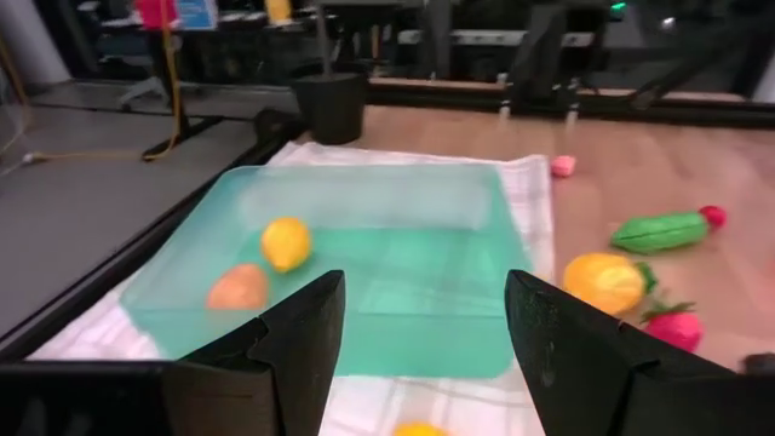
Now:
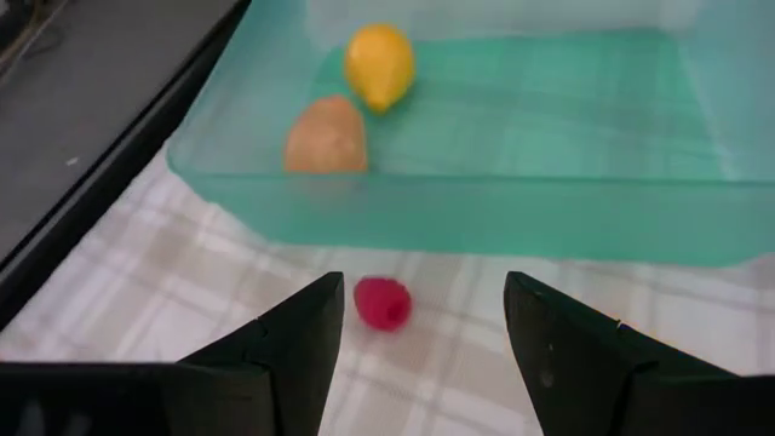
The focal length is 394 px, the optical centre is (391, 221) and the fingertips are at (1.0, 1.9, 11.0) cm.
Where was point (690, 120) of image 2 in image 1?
[481, 285]
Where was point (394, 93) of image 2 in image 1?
[294, 261]
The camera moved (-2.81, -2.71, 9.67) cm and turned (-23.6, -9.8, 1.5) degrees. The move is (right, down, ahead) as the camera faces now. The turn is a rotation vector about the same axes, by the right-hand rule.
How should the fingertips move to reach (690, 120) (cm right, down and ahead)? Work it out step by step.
Match in image 1: (481, 285)
Lens distortion: small
Without the rotation = (481, 285) rotated by (23.6, 9.8, -1.5) degrees = (559, 115)
Disparity in x = 559 - 690 = -131 px
Pixels from centre = 559 - 391 = 168 px
Depth = (focal length × move right - pixels from centre × move ahead) / disparity = (394 × (-2.81) - 168 × 9.67) / (-131) = (-1107.14 - 1624.56) / (-131) = -2731.7 / (-131) = 20.9 cm
Right of the camera ≈ 16.2 cm
Down from the camera ≈ -5.4 cm
Offset = (right, down, depth) - fingertips = (16.2, -5.4, 20.9) - (1.0, 1.9, 11.0) = (15.2, -7.3, 9.9) cm
Would closing now pinch that exact spot? no
